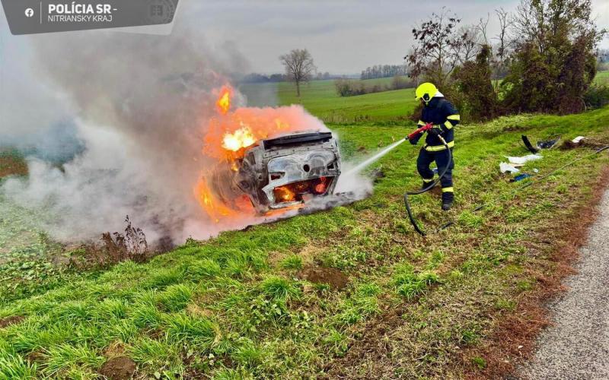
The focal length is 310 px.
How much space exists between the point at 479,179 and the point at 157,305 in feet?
26.5

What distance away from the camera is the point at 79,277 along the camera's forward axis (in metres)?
5.55

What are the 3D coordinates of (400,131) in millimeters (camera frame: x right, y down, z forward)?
(6356, -3894, 20547)

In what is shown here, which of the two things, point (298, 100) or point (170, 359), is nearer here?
point (170, 359)

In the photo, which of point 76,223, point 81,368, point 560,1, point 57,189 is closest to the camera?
point 81,368

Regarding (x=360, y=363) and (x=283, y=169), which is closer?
(x=360, y=363)

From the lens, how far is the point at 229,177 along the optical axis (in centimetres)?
758

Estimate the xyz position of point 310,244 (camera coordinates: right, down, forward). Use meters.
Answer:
(0.11, 0.94, 5.40)

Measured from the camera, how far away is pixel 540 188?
7.10 m

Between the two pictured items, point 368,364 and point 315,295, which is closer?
point 368,364

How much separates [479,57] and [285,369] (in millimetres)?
25963

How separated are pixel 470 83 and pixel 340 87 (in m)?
24.3

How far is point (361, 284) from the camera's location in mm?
4133

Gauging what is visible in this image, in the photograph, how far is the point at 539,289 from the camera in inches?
144

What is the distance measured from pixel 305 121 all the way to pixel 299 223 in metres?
4.07

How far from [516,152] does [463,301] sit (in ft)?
33.2

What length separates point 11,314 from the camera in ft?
13.2

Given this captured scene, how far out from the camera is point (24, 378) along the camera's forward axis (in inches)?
107

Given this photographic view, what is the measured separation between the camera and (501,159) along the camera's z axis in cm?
1031

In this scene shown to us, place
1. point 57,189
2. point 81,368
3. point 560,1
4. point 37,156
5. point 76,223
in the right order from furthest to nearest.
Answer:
1. point 560,1
2. point 37,156
3. point 57,189
4. point 76,223
5. point 81,368

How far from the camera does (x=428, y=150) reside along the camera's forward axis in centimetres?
672

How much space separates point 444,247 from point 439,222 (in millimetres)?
1145

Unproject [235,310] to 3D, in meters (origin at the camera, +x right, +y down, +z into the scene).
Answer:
(-0.81, 1.42, 3.67)
